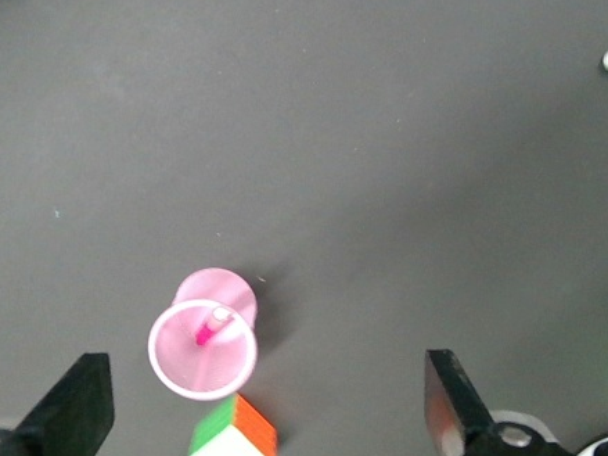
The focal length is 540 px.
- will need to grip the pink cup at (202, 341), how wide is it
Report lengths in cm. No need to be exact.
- Close to 9 cm.
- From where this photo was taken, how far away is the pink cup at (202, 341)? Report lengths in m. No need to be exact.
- Approximately 0.52 m.
